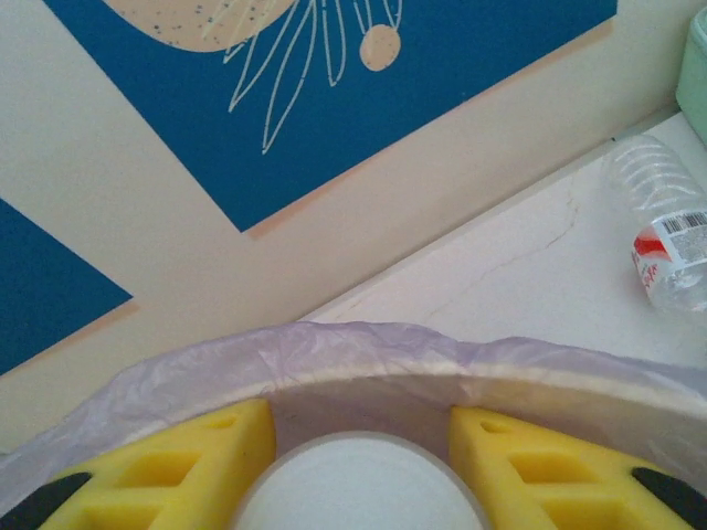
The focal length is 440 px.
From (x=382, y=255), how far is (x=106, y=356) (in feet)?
1.05

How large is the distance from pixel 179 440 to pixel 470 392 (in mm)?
52

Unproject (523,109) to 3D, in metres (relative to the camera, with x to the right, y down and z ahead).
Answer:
(0.174, -0.159, 0.445)

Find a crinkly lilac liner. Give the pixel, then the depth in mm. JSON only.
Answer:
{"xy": [365, 353], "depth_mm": 82}

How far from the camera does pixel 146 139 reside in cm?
33.4

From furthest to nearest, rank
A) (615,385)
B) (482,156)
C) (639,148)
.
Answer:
(482,156) > (639,148) > (615,385)

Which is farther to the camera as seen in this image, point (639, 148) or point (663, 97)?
point (663, 97)

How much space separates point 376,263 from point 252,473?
450mm

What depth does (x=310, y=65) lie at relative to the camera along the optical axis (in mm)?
343

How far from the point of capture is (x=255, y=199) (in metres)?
0.40

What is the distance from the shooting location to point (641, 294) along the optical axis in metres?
0.37

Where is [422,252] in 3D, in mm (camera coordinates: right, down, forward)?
(78, -14, 497)

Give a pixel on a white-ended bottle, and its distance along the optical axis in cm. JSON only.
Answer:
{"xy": [359, 486], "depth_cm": 6.3}

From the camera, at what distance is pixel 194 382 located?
0.09 m

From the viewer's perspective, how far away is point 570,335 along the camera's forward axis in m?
0.37

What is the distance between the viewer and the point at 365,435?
0.07 metres

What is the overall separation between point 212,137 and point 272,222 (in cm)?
10.2

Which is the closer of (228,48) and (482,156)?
(228,48)

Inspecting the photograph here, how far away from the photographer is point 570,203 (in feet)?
1.49
